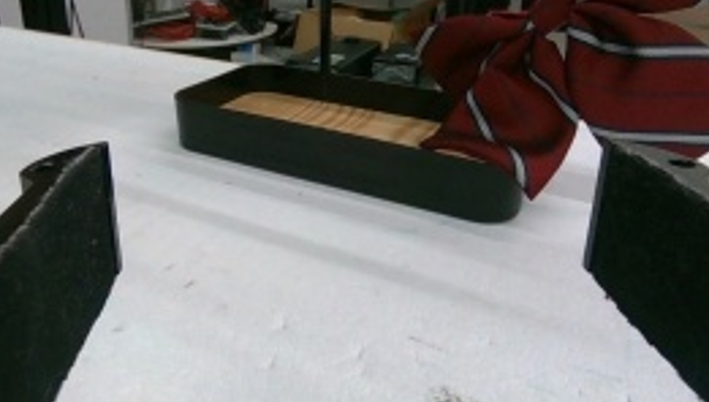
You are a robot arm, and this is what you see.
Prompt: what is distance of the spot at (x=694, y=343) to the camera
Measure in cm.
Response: 8.3 centimeters

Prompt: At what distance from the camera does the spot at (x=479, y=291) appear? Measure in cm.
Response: 23.2 centimeters

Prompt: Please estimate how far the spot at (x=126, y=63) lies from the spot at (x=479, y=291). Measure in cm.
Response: 40.0 centimeters

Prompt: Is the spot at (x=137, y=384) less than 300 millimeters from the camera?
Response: yep

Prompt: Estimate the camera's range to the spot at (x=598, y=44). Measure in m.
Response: 0.267 meters

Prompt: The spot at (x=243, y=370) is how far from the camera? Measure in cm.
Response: 18.6 centimeters

